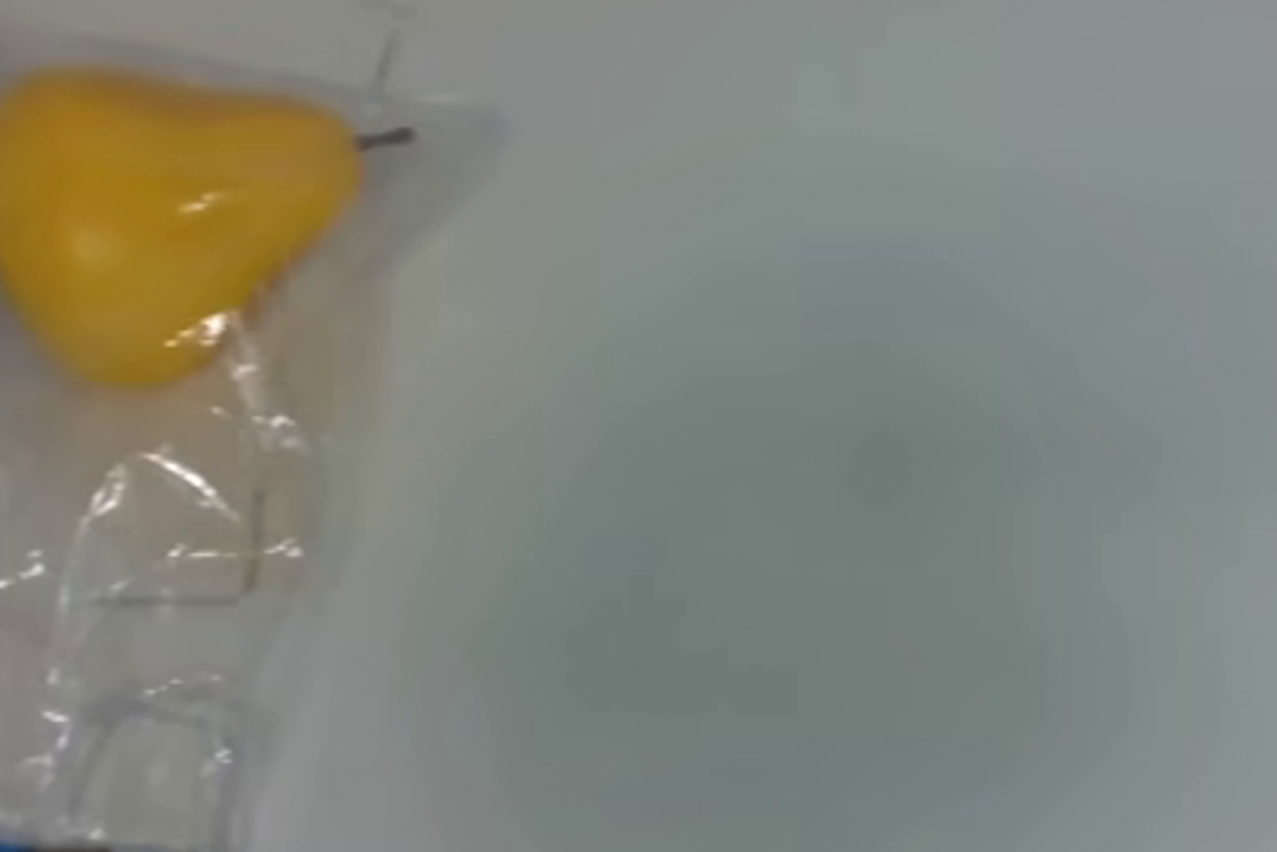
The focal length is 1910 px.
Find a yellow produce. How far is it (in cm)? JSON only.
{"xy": [131, 205], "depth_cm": 46.6}
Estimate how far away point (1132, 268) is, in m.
0.521
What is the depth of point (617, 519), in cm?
47.3
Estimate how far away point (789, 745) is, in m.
0.431
